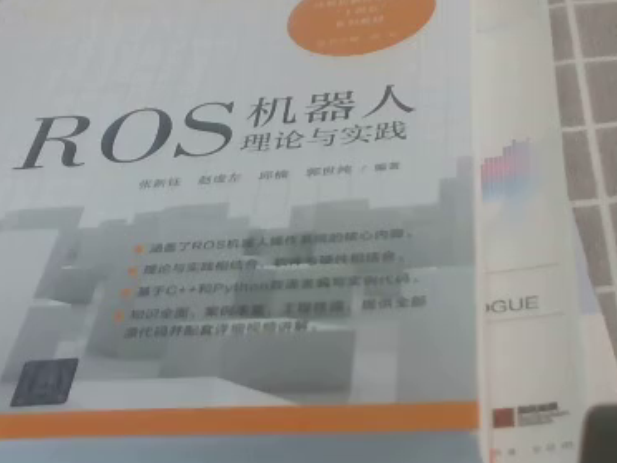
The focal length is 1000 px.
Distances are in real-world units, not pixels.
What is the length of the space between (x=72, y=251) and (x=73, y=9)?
0.463 feet

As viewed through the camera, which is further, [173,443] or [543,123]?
[543,123]

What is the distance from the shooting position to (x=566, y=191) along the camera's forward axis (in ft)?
0.97

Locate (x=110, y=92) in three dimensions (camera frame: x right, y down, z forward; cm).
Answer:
(-6.7, -4.7, 34.2)

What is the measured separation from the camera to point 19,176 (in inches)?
12.37

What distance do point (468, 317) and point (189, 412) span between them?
7.0 cm

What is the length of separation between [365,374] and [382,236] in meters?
0.05

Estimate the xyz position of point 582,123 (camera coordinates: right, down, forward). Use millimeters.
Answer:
(92, -36, 346)

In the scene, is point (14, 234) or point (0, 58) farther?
point (0, 58)

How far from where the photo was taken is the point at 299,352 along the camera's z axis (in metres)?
0.24

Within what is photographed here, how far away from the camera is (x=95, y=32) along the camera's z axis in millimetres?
373

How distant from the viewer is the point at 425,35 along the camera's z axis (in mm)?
334

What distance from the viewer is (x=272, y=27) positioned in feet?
1.16

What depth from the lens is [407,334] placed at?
239 mm

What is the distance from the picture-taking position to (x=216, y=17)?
14.37 inches

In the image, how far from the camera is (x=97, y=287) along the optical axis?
0.27 metres

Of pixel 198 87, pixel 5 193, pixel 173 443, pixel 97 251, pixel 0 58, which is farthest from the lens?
pixel 0 58

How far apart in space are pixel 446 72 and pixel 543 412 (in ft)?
0.40

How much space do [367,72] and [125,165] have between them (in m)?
0.08

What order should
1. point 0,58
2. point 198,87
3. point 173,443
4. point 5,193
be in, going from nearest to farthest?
point 173,443 < point 5,193 < point 198,87 < point 0,58

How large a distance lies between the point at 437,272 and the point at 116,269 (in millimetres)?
87

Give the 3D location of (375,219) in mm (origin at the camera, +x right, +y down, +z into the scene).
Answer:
(18, -3, 271)
